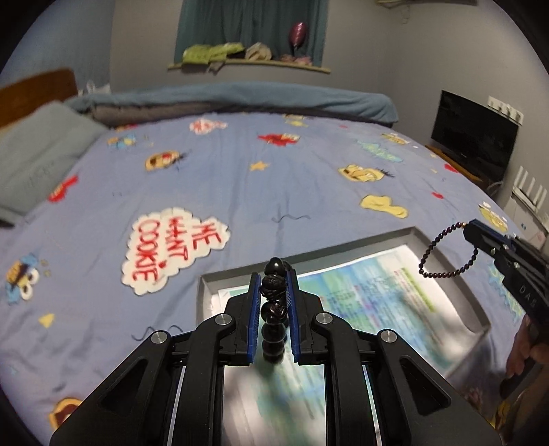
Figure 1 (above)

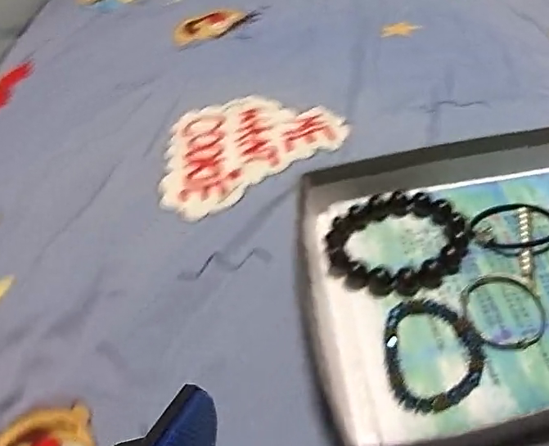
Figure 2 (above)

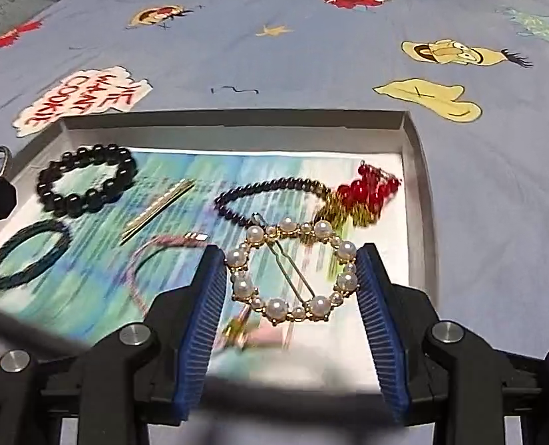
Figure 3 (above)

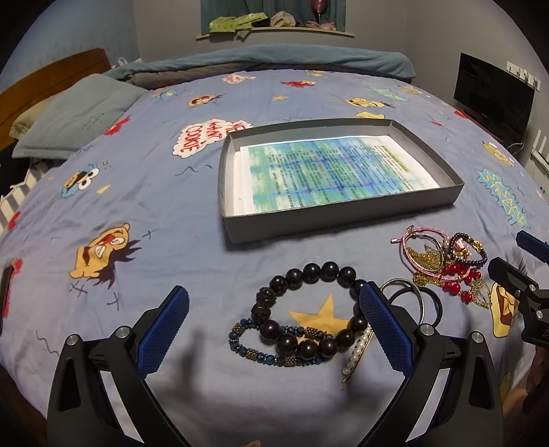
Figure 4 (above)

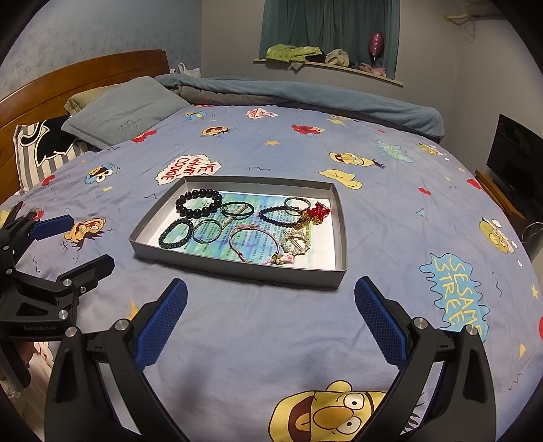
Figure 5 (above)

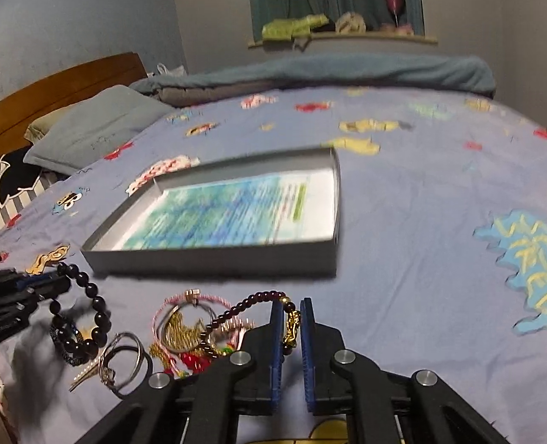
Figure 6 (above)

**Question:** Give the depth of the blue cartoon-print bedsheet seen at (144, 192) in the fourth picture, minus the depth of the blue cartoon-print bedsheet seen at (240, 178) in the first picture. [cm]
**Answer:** -14.2 centimetres

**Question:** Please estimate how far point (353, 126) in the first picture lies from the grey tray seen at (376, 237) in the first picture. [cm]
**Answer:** 80.0 centimetres

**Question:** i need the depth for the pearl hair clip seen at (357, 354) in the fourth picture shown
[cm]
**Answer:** 12.6 centimetres

